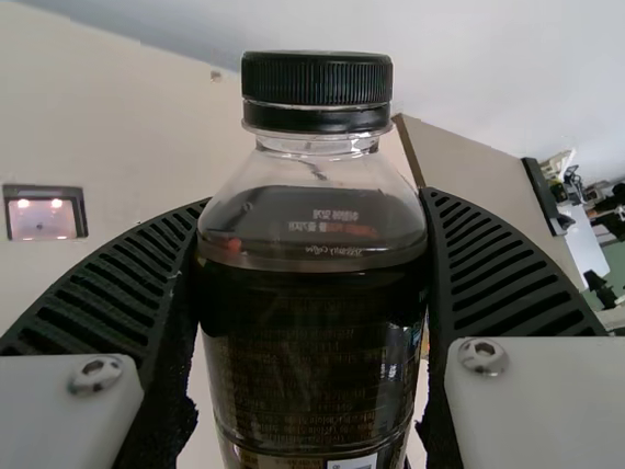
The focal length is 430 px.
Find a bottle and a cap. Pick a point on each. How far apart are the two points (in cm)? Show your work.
Bottle: pixel (310, 271), depth: about 9.0 cm
Cap: pixel (298, 91), depth: about 9.6 cm
Offset across the image: about 3.9 cm
Depth offset = 9.6 - 9.0 = 0.6 cm
Straight-line distance = sqrt(offset across the image^2 + depth offset^2) = sqrt(3.9^2 + 0.6^2) = 3.9 cm
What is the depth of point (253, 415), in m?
0.100
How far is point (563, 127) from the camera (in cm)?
139.4
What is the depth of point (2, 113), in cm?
38.9
